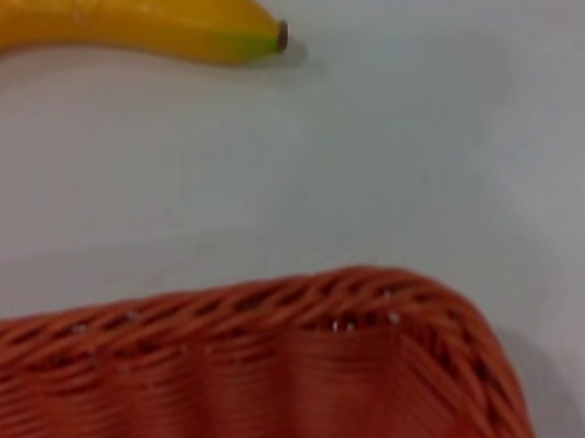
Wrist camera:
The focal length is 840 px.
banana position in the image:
(73, 2)
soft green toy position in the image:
Not in frame.
